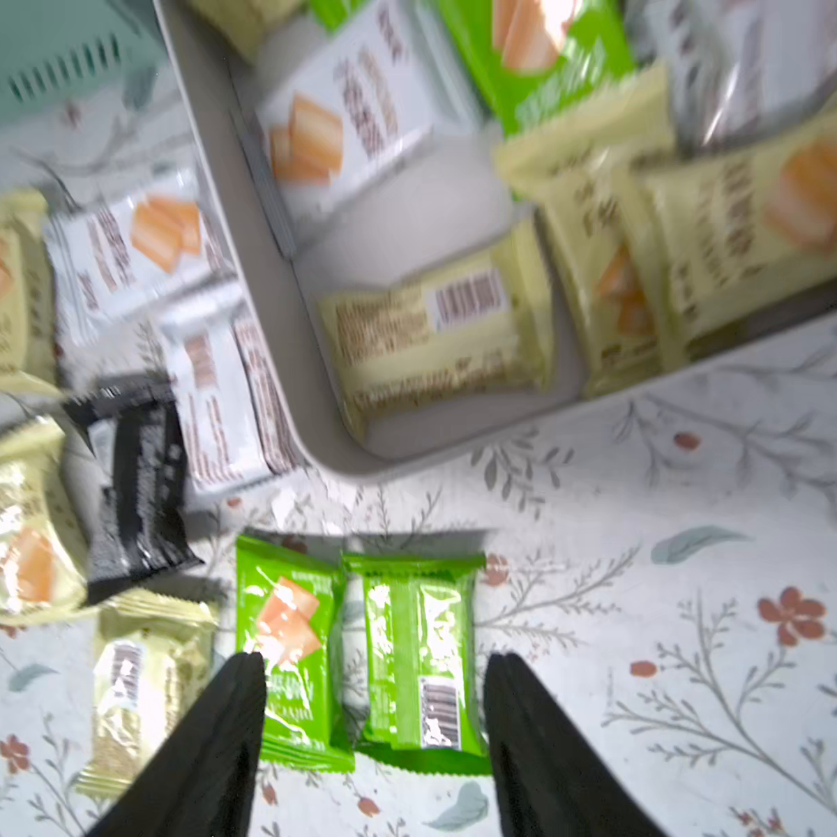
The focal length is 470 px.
**Moving the small white packet near [137, 251] which way, right or left, would make it more off-centre in the picture?**
left

**To tow the small white packet near [137, 251] farther from the green cookie packet near [546, 50], which way should the robot drag it, left or right?**
left

